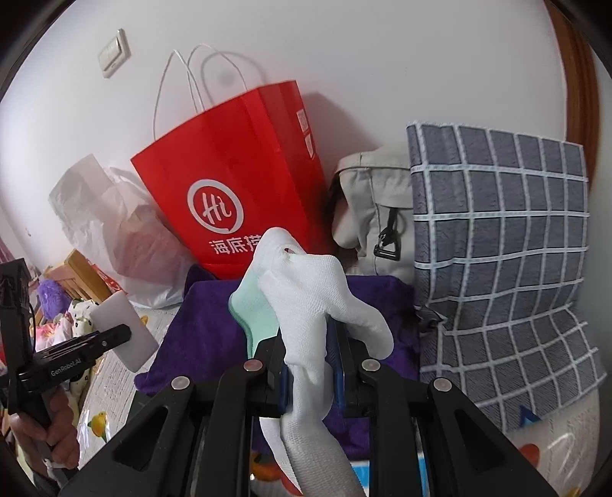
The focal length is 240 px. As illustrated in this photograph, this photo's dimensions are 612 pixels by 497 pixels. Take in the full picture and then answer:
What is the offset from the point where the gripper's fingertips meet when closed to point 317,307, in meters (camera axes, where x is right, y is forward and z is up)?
(0.002, -0.036, 0.017)

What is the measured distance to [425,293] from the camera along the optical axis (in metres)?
0.20

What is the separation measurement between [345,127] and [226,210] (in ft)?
0.66

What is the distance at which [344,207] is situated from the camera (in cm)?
30.7

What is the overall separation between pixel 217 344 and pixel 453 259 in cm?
31.4

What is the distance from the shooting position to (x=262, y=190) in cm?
25.1

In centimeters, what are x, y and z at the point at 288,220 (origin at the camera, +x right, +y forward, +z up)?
(-2.6, 27.7, 4.7)

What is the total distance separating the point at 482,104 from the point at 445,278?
27.7 cm

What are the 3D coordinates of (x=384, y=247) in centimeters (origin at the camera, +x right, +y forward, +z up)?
(8.7, 27.1, 1.6)

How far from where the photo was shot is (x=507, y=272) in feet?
0.59

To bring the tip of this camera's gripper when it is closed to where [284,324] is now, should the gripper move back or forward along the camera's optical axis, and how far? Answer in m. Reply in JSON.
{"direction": "back", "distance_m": 0.033}

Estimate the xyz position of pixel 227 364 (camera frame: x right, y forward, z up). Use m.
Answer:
(-0.112, 0.283, -0.140)

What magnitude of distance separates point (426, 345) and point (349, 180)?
0.636 ft

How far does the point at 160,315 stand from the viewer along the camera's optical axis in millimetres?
389

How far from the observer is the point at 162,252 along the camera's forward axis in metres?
0.35

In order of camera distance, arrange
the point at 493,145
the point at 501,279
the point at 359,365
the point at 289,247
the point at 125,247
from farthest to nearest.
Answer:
the point at 125,247
the point at 501,279
the point at 493,145
the point at 289,247
the point at 359,365

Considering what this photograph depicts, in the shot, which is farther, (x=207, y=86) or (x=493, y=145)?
(x=207, y=86)

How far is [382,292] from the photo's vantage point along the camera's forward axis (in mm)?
272

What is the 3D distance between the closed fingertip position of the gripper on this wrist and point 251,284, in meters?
0.06

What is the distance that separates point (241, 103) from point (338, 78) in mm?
152

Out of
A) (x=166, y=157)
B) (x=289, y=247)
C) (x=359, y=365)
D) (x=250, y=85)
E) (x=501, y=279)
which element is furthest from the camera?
(x=250, y=85)

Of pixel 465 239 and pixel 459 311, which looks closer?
pixel 465 239

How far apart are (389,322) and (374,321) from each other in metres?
0.15

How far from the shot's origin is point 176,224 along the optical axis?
1.048ft

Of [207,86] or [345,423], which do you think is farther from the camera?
[207,86]

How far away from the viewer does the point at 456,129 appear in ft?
0.52

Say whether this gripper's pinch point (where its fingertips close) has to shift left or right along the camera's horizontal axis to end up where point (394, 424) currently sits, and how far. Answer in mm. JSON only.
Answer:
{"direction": "right", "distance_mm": 21}
